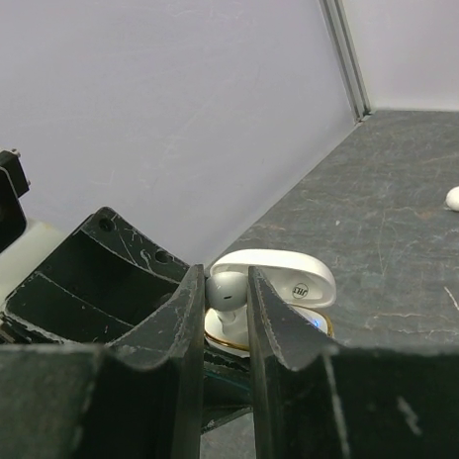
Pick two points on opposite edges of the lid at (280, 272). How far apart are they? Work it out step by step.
Real size ≈ 4.6 cm
Opposite edges: (227, 255), (336, 291)
Apparent size = √((336 - 227)² + (291 - 255)²) = 115 px
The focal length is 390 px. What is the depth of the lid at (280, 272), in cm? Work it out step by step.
Depth = focal length · real size / apparent size = 390 · 4.6 / 115 = 15.6 cm
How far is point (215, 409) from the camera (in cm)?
16.6
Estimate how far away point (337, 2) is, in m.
0.762
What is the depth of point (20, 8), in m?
0.499
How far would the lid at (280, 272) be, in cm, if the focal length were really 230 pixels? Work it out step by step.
Depth = focal length · real size / apparent size = 230 · 4.6 / 115 = 9.2 cm
